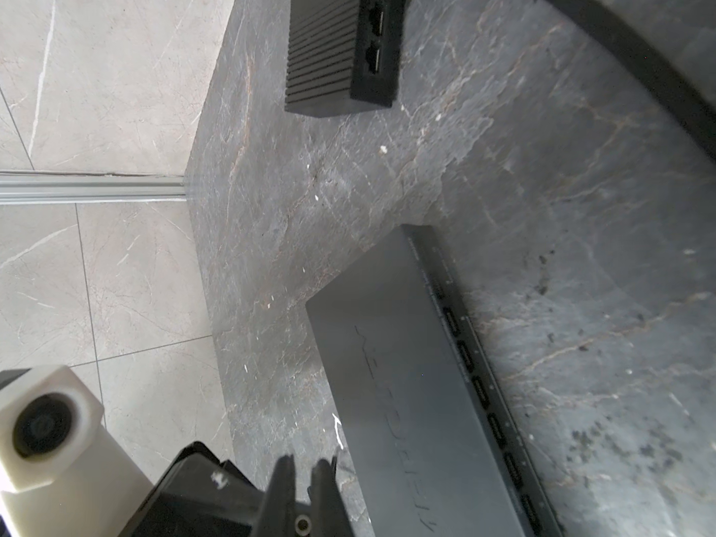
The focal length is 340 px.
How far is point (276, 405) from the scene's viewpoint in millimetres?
358

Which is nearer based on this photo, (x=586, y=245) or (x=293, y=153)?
(x=586, y=245)

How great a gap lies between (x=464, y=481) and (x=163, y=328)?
0.591 metres

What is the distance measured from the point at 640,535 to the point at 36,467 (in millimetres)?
205

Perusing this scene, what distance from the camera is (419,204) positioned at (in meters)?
0.181

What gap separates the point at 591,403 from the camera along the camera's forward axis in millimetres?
133

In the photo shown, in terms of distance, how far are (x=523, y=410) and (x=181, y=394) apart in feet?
1.951

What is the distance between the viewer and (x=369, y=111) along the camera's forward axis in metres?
0.201

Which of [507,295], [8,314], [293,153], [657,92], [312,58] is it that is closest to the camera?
[657,92]

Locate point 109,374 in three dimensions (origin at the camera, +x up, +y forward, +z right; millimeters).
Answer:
(-169, 519, -423)

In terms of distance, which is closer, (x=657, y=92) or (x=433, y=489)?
(x=657, y=92)

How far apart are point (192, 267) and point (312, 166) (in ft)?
1.592

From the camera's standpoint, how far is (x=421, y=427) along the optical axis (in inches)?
6.43

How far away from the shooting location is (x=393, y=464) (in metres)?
0.182

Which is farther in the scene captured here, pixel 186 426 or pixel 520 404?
pixel 186 426

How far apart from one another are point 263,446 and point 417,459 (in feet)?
0.999

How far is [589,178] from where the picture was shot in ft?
0.416

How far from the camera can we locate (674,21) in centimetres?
10.9

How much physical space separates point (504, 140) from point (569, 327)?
2.76 inches

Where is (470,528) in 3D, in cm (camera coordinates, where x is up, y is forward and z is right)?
(-10.2, 14.8, 4.5)

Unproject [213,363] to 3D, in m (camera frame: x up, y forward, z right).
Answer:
(-0.170, 0.616, -0.280)

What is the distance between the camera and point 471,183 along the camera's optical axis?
159 mm

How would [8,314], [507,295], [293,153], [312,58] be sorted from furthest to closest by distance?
1. [8,314]
2. [293,153]
3. [312,58]
4. [507,295]
